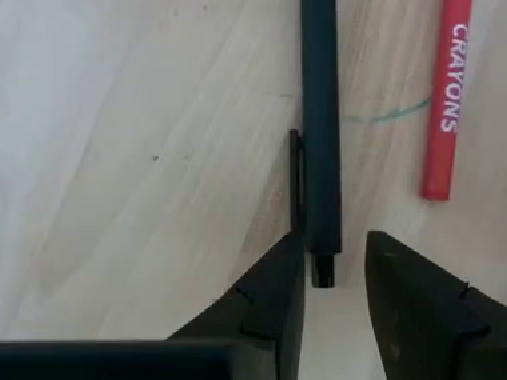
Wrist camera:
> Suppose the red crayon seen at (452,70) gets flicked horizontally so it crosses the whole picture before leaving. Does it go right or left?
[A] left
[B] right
A
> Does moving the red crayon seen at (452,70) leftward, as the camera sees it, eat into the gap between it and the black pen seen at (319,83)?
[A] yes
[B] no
A
